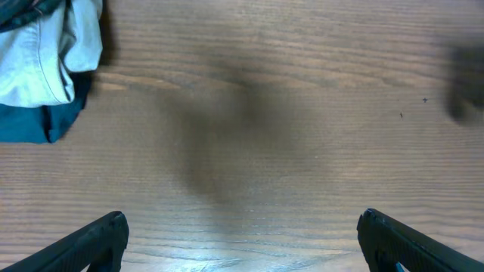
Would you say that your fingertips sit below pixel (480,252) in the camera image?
No.
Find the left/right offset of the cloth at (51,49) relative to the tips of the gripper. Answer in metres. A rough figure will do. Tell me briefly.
Looks like 0.17 meters left.
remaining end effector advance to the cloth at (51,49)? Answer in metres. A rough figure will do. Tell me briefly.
About 0.16 meters along the axis.
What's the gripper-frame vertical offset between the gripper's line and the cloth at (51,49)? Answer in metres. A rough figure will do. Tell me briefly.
Target offset 0.05 meters up.
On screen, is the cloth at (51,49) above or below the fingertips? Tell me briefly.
The cloth at (51,49) appears above the fingertips in the picture.
